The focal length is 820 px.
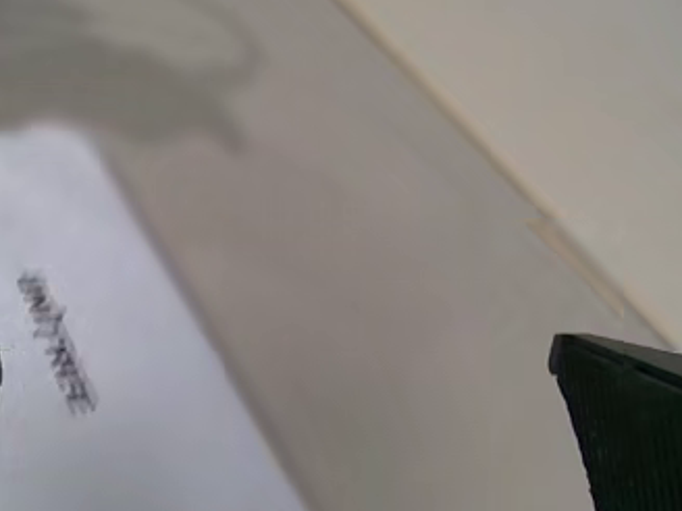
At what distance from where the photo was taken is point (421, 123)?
404 millimetres

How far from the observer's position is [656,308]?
0.342 m

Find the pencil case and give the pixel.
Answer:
(94, 418)

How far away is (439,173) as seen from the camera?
0.378 m

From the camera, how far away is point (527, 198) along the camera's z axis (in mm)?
382

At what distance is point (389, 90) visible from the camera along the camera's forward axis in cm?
41.9

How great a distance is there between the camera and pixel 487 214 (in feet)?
1.193
